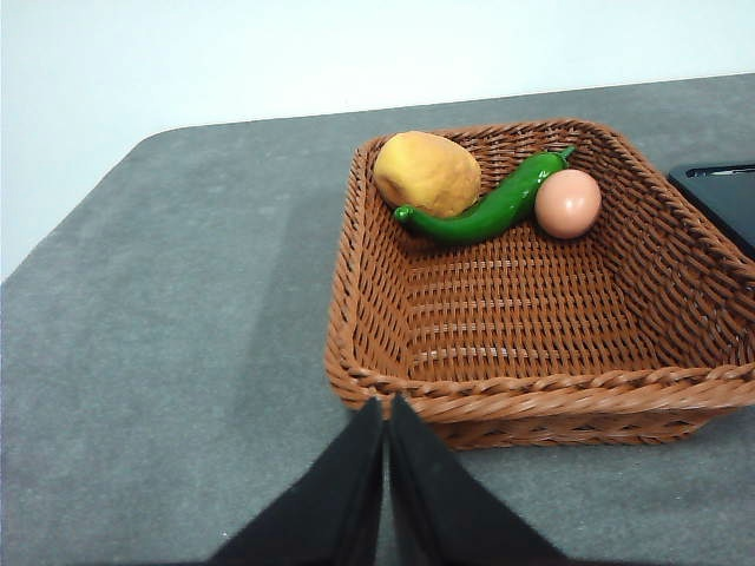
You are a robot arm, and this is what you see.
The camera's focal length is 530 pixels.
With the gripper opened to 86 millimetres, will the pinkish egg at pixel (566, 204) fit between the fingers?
Yes
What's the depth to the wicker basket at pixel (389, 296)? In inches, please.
About 12.0 inches
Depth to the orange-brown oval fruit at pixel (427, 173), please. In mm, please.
About 345 millimetres
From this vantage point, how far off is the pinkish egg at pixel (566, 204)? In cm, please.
About 35.3 centimetres
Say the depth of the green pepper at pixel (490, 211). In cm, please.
About 37.0 centimetres
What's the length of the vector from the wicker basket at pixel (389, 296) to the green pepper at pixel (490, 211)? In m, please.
About 0.111 metres
